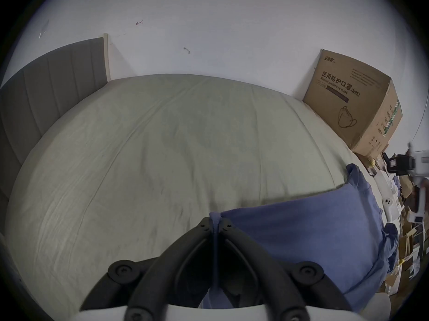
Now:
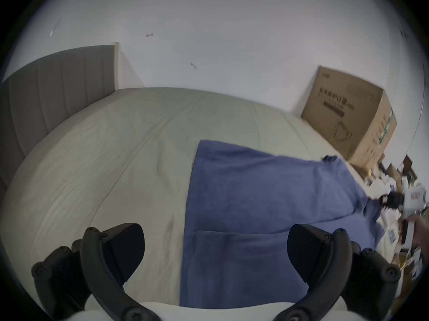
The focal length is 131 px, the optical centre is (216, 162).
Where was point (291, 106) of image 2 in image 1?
[293, 89]
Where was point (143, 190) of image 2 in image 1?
[126, 192]
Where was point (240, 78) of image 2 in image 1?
[237, 60]
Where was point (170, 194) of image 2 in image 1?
[153, 196]
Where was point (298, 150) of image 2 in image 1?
[299, 138]
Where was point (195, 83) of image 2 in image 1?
[190, 67]
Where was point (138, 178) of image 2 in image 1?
[121, 178]
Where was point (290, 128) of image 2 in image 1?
[291, 113]
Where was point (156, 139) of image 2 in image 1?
[142, 133]
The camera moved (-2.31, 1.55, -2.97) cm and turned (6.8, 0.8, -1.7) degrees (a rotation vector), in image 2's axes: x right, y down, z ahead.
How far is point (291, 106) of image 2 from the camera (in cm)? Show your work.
Same point in image 1: (293, 89)
Lens distortion: too large to triangulate
Depth ~ 90.1 cm
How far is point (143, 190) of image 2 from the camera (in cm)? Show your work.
Same point in image 1: (126, 192)
Lens distortion: too large to triangulate
Depth ~ 18.6 cm
